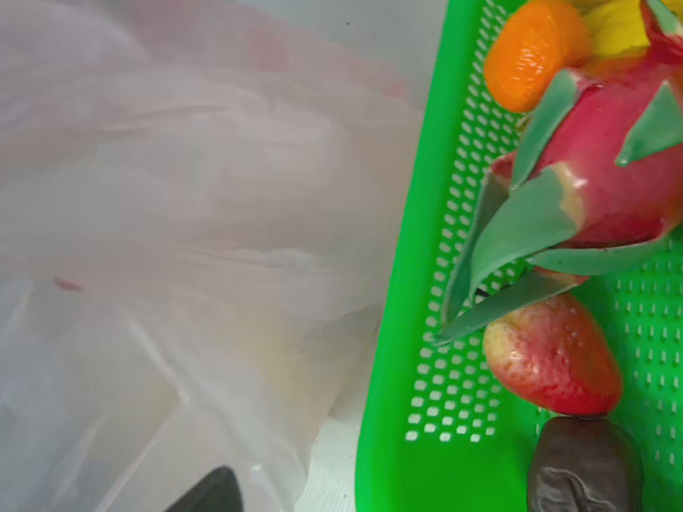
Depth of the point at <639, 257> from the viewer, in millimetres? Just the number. 194
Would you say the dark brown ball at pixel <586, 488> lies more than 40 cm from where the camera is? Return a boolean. False
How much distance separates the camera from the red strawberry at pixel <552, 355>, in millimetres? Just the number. 216
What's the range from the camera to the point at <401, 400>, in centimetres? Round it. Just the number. 23
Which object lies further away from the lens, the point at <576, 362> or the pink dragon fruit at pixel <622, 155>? point at <576, 362>
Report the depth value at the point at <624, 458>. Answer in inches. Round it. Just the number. 8
